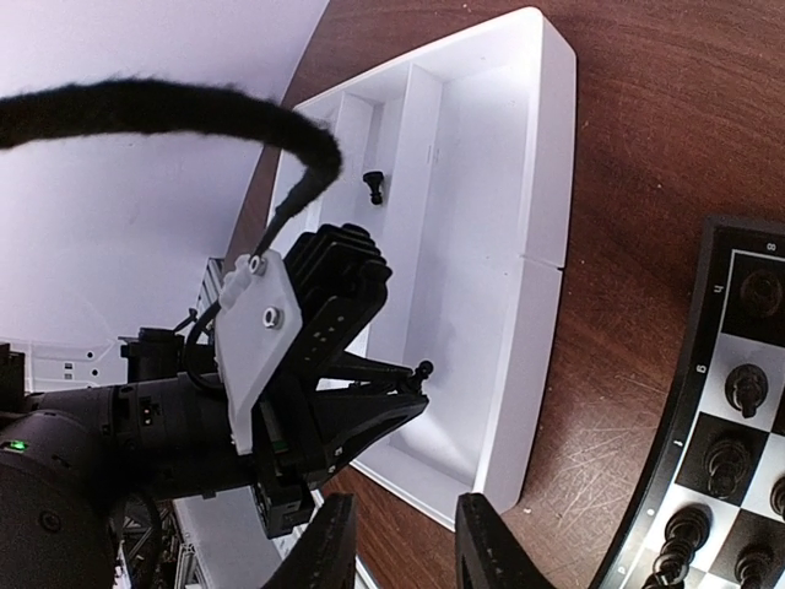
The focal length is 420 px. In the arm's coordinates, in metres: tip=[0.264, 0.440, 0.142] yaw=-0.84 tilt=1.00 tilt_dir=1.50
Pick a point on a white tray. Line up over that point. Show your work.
White tray: pixel (464, 122)
Where the gripper would land: (599, 443)
Gap right in the image ≈ -0.060 m
Gap up in the image ≈ 0.196 m
Image right, in the arm's axes = (cos(yaw), sin(yaw)) = (cos(-0.84), sin(-0.84)) = (0.667, -0.745)
Image up, in the arm's axes = (-sin(yaw), cos(yaw)) = (0.745, 0.667)
Move = gap right · image right + gap up · image up = -0.060 · (0.667, -0.745) + 0.196 · (0.745, 0.667) = (0.106, 0.175) m
Goal = tip + move = (0.264, 0.440) + (0.106, 0.175) = (0.370, 0.615) m
Distance to move = √(0.106² + 0.175²) = 0.205 m
Lined up before the move (within 0.02 m)? 0.205 ≥ 0.02, so no
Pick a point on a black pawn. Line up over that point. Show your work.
Black pawn: pixel (688, 528)
Where the gripper would land: (599, 443)
Gap right in the image ≈ 0.049 m
Gap up in the image ≈ -0.034 m
Image right, in the arm's axes = (cos(yaw), sin(yaw)) = (cos(-0.84), sin(-0.84)) = (0.667, -0.745)
Image up, in the arm's axes = (-sin(yaw), cos(yaw)) = (0.745, 0.667)
Move = gap right · image right + gap up · image up = 0.049 · (0.667, -0.745) + (-0.034) · (0.745, 0.667) = (0.007, -0.059) m
Goal = tip + move = (0.264, 0.440) + (0.007, -0.059) = (0.271, 0.381) m
Distance to move = √(0.007² + (-0.059)²) = 0.059 m
Lined up before the move (within 0.02 m)? 0.059 ≥ 0.02, so no
